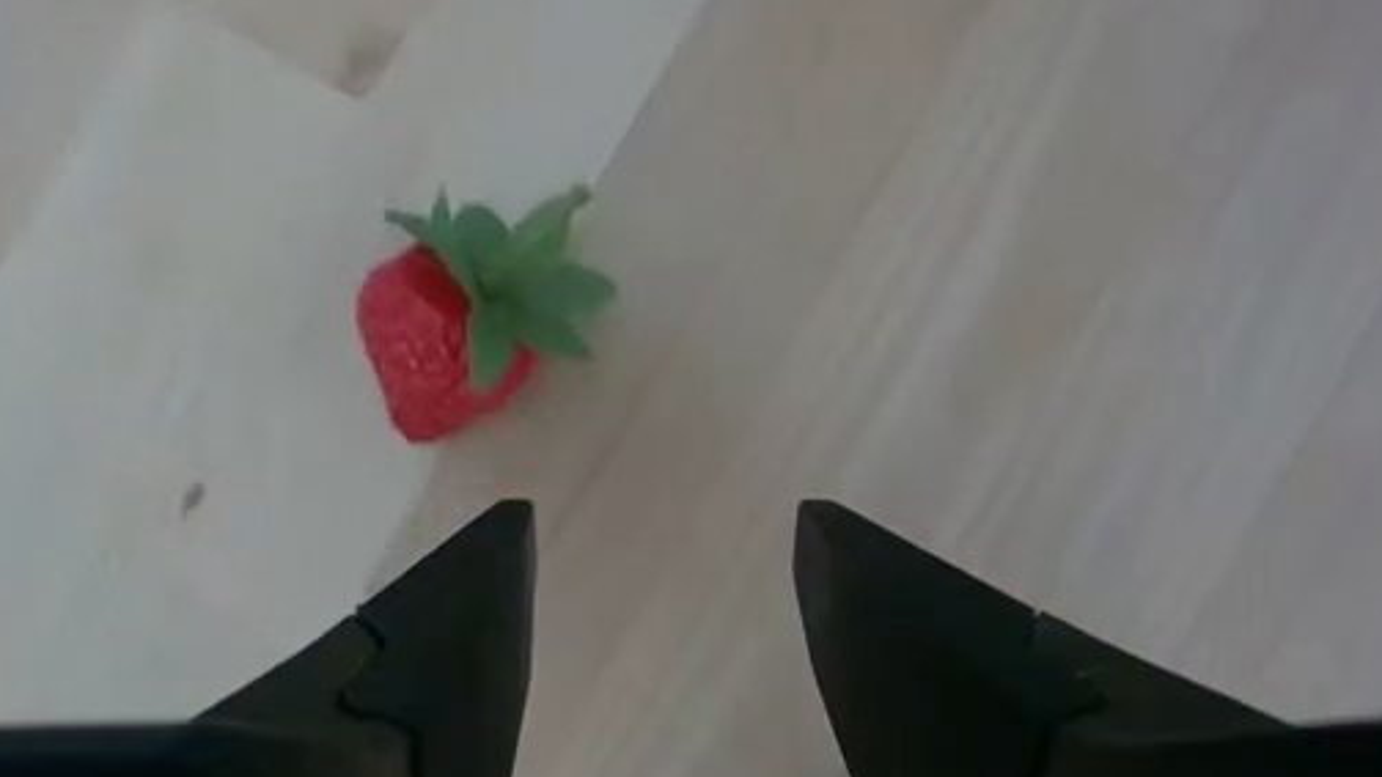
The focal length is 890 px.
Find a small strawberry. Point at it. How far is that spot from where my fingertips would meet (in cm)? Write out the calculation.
Where the fingertips would meet: at (672, 547), depth ≈ 11.0 cm
Small strawberry: at (440, 336), depth ≈ 13.9 cm
Ahead = object depth - fingertip depth = 13.9 - 11.0 = 2.9 cm
Right of the fingertips ≈ -3.3 cm
Down from the fingertips ≈ -2.8 cm
Straight-line distance = √(ahead² + right² + down²) = √(2.9² + (-3.3)² + (-2.8)²) = 5.2 cm
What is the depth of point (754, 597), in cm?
16.7
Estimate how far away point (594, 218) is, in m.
0.169
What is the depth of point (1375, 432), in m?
0.166
